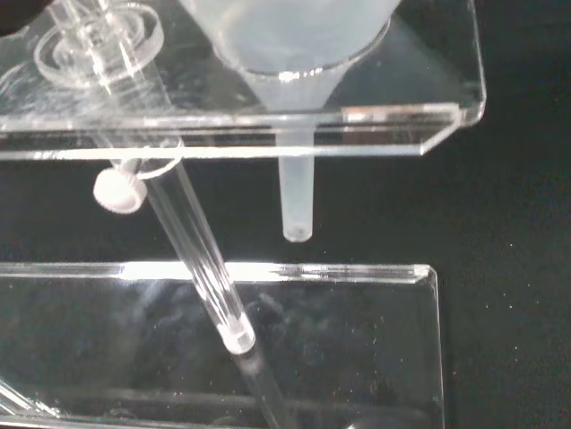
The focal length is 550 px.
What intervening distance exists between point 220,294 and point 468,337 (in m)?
0.123

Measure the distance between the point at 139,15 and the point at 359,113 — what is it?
0.071 meters

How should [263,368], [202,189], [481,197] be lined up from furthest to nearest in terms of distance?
1. [202,189]
2. [481,197]
3. [263,368]

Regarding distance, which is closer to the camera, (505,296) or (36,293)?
(505,296)

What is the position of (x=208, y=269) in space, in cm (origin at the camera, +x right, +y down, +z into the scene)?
(-3.2, 2.3, 23.0)

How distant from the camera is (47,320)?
0.317 meters

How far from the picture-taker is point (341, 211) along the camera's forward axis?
1.104 feet

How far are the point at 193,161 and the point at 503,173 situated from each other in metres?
0.207

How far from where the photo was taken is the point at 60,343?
0.305m

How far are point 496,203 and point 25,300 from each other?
28.4 cm

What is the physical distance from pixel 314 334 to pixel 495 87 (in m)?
0.229

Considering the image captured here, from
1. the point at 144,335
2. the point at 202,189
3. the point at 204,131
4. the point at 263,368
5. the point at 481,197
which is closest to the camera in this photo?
the point at 204,131

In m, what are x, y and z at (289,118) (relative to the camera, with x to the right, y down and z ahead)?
(0.001, -0.022, 0.125)

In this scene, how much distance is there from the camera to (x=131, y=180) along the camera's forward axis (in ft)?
0.522

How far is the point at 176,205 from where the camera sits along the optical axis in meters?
0.198

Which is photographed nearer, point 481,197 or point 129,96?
point 129,96

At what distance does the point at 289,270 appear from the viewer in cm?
31.1

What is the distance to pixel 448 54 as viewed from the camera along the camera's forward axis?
4.99 inches

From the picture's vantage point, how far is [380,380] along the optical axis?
0.260m

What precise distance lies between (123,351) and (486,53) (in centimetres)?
33.3

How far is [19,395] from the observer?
0.288 meters

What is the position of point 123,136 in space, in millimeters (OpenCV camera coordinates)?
(-40, -19, 134)

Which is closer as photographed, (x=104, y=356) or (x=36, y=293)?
(x=104, y=356)
